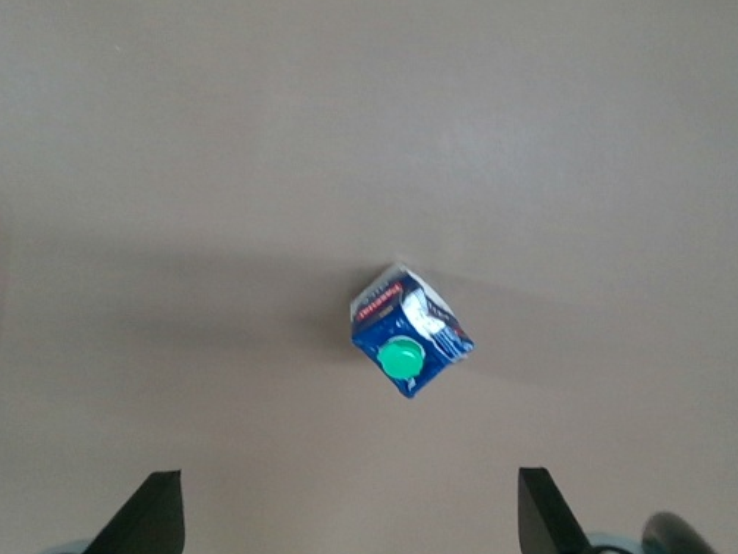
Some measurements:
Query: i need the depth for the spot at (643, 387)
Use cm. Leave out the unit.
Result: 62.8
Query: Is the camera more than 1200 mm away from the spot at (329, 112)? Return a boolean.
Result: false
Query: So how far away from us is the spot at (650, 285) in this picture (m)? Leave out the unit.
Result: 0.610
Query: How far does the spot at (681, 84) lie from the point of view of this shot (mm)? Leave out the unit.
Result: 577
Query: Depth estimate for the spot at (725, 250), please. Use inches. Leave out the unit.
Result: 23.7
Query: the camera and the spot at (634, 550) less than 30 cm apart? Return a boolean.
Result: true
